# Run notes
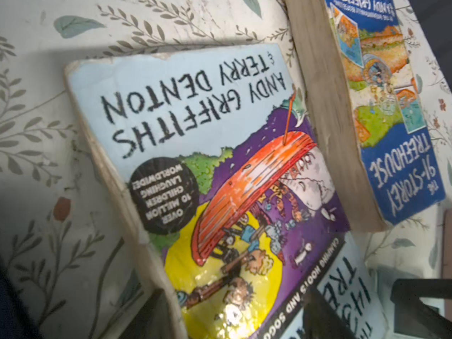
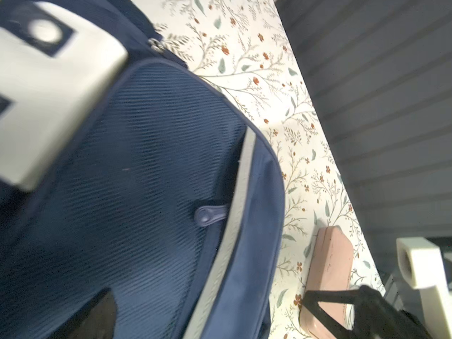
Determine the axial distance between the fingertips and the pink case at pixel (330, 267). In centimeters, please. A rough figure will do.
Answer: About 21 cm along the axis.
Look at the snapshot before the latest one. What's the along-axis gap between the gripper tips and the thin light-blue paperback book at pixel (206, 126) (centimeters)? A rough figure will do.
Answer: 6 cm along the approach axis.
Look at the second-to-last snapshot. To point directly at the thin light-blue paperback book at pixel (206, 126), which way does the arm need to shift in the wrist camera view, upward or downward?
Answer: Direction: up.
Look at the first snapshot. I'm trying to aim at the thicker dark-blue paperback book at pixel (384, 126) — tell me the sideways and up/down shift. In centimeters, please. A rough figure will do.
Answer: Approximately 12 cm to the right and 3 cm up.
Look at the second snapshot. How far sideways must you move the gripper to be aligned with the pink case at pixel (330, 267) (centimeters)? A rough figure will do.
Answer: 16 cm to the right, roughly.
